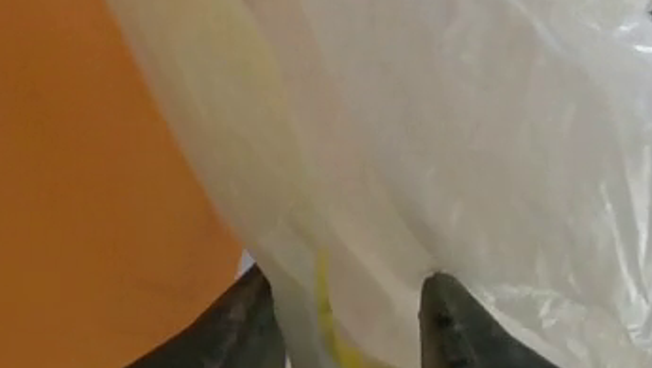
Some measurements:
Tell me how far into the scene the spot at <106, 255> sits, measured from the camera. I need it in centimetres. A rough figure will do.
27 centimetres.

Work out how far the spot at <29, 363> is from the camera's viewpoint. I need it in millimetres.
I'd estimate 259 millimetres.

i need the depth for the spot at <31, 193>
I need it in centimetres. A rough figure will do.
Approximately 28 centimetres.

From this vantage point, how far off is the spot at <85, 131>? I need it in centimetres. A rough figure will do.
The camera is 28 centimetres from the spot at <85, 131>.

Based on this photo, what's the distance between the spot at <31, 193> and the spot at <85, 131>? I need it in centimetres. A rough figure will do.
That's roughly 3 centimetres.

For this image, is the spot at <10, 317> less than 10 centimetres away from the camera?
No

